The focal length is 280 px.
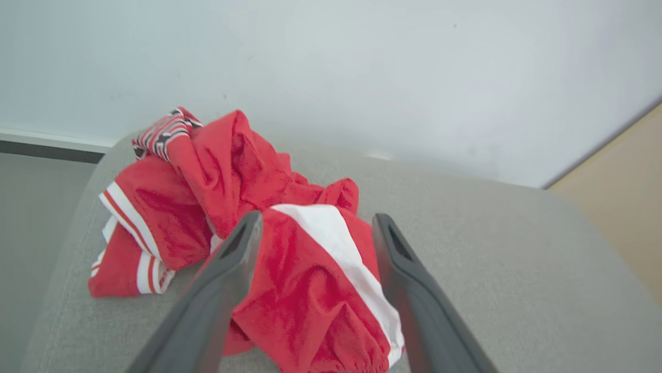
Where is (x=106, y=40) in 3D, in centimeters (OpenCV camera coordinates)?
(-38.0, -24.8, 46.1)

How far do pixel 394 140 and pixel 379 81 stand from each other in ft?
0.543

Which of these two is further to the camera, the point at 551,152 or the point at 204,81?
the point at 551,152

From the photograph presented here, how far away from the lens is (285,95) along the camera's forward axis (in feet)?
1.920

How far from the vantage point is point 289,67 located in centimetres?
54.6

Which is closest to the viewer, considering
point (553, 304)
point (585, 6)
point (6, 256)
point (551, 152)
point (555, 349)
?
point (555, 349)

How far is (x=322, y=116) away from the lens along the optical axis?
0.635 m

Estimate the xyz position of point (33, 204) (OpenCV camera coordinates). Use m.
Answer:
(-0.609, 0.036, 0.528)

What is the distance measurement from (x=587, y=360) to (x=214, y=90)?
0.709 meters

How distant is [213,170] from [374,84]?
0.508 meters

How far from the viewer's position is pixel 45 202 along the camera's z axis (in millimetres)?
542

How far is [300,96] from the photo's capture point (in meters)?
0.592

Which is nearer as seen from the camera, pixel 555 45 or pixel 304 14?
pixel 304 14

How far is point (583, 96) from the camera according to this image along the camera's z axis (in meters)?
0.666

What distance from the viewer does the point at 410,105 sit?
2.109ft

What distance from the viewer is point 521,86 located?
2.112ft

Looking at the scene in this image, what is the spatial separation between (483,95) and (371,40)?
297mm

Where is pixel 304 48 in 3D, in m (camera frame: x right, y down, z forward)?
(-0.051, -0.252, 0.525)

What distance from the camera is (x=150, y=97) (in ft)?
1.782

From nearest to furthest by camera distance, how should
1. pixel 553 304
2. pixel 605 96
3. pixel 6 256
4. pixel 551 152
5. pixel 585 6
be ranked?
pixel 553 304, pixel 6 256, pixel 585 6, pixel 605 96, pixel 551 152

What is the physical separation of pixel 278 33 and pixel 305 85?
10.7 cm

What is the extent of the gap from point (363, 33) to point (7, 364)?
30.94 inches

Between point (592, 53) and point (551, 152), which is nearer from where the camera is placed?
point (592, 53)
